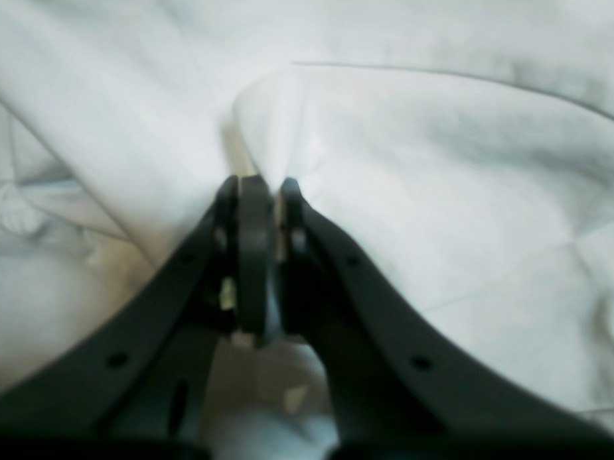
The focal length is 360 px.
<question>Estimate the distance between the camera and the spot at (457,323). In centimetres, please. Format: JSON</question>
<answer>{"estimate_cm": 13.5}</answer>
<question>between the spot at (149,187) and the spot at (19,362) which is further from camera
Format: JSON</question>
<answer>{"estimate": "spot at (19,362)"}</answer>
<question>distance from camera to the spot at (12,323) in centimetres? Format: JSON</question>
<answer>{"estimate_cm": 16.0}</answer>
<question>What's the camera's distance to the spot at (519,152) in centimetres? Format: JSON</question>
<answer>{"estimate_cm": 13.4}</answer>
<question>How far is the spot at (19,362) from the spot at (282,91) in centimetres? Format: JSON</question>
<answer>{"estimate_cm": 17.5}</answer>
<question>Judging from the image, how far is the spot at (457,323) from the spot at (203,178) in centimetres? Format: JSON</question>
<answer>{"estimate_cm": 10.3}</answer>
